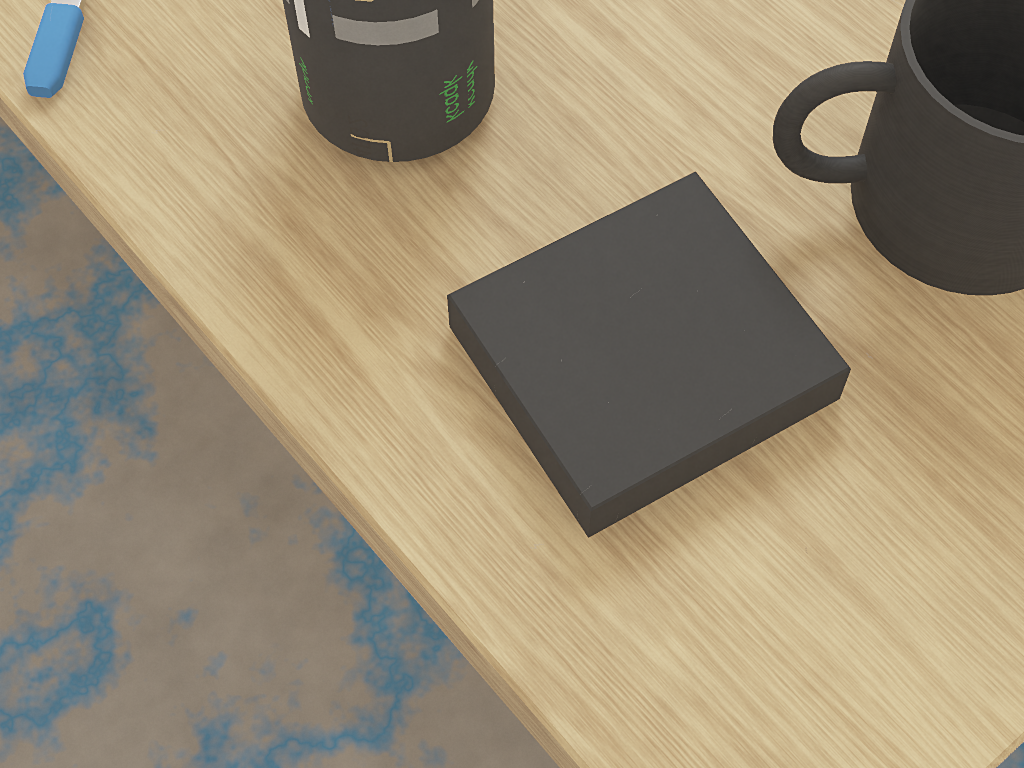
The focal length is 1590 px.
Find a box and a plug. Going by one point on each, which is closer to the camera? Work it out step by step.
Box: pixel (645, 351), depth ≈ 54.3 cm
Plug: pixel (53, 47), depth ≈ 62.5 cm
Depths: 54.3 < 62.5
Closer to the camera: box
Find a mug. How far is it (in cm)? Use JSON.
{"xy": [930, 151], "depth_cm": 52.8}
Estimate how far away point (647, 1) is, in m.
0.647
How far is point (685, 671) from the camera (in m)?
0.513
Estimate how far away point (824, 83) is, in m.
0.532
